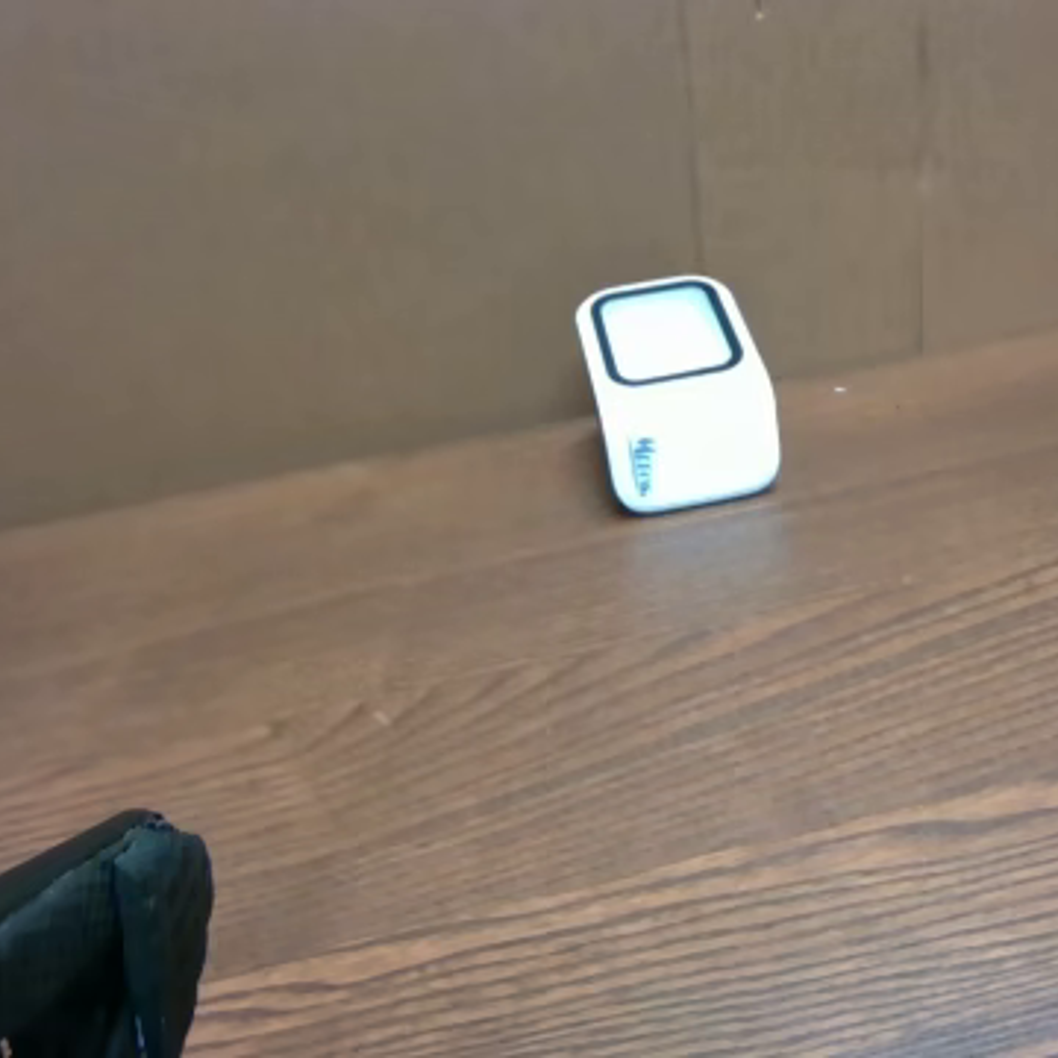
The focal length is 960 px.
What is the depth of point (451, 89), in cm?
53.7
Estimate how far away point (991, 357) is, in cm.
62.7
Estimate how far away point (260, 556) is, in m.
0.525
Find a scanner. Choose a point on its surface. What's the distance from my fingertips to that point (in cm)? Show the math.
Where the fingertips would meet: pixel (634, 870), depth ~ 9.5 cm
Scanner: pixel (677, 395), depth ~ 48.7 cm
Ahead = object depth - fingertip depth = 48.7 - 9.5 = 39.2 cm
Right of the fingertips ~ 1.8 cm
Down from the fingertips ~ -10.4 cm
Straight-line distance = sqrt(ahead**2 + right**2 + down**2) = sqrt(39.2**2 + 1.8**2 + (-10.4)**2) = 40.6 cm
